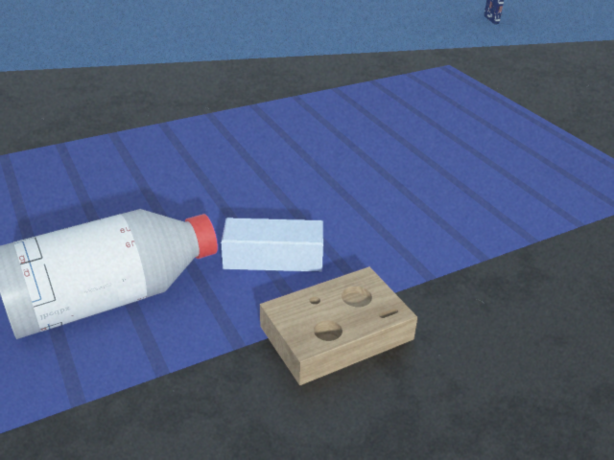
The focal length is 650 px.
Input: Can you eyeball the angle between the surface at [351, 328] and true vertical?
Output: 90°.
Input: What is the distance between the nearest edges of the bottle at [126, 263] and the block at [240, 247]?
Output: 0.2 inches.
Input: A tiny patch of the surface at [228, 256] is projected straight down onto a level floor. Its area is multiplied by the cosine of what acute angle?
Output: 90°.
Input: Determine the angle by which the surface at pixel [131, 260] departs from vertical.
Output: 34°.
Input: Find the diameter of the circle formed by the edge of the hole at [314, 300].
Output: 0.3 inches.
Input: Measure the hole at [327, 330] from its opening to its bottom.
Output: 0.5 inches.
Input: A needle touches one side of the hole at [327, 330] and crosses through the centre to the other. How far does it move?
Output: 0.7 inches.
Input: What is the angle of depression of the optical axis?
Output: 36°.
